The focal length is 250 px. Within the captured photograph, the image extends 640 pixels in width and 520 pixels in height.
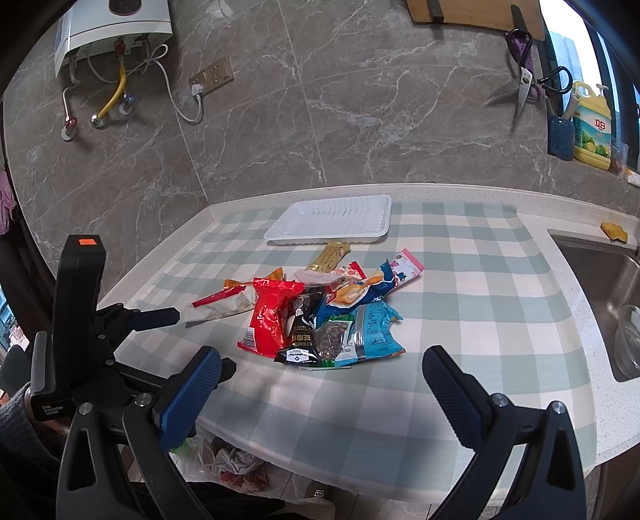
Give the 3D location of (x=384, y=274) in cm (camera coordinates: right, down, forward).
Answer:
(8.3, 0.6, 30.4)

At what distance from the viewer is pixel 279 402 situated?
0.825ft

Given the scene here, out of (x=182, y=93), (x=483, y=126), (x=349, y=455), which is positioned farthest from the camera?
(x=182, y=93)

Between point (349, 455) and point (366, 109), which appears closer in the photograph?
point (349, 455)

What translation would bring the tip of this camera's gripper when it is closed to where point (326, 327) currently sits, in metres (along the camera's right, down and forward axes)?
(0.006, 0.038, 0.174)

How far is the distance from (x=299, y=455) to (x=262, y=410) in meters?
0.073

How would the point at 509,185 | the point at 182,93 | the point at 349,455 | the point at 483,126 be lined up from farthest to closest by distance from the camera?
the point at 182,93
the point at 509,185
the point at 483,126
the point at 349,455

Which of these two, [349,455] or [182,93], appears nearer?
[349,455]

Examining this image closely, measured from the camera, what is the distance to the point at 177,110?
1.904ft

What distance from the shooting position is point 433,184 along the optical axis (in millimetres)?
525

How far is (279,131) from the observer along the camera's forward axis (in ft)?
1.869

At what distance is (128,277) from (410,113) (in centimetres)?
84.6

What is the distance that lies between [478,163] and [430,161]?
0.126 m

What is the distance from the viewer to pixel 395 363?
0.262m

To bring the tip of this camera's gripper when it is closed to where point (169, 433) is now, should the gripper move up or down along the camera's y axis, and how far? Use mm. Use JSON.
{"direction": "down", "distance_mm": 17}

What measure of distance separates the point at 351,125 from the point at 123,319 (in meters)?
0.581

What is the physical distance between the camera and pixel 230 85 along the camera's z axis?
0.503 meters

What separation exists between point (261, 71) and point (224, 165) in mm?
335

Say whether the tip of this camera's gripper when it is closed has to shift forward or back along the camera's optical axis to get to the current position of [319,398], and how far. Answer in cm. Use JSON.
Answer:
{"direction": "forward", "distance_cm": 11.8}

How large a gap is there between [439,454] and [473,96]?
639 mm

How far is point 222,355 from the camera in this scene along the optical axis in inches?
12.84

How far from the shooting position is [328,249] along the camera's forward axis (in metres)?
0.460

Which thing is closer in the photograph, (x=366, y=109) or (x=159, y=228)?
(x=366, y=109)

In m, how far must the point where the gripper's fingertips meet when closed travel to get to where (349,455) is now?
0.162

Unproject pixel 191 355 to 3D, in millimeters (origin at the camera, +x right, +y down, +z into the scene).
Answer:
(-211, 140, 336)

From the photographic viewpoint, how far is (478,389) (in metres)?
0.066

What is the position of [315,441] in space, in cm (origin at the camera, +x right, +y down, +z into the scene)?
(-0.6, 18.0, 20.6)
